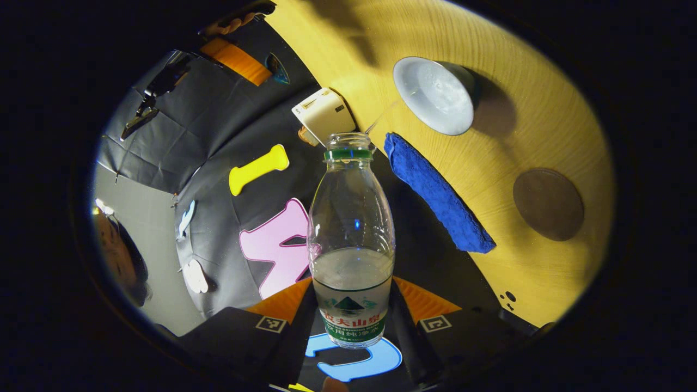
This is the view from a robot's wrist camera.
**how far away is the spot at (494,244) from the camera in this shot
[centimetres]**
21.1 centimetres.

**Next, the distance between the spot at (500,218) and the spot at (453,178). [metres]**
Around 0.104 metres, point to point.

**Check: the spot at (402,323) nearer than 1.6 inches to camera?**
no

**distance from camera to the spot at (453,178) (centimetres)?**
Estimated at 24.1 centimetres.

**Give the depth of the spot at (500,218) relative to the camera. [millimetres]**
About 170 millimetres.

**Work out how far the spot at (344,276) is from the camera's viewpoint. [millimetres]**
Roughly 95 millimetres.

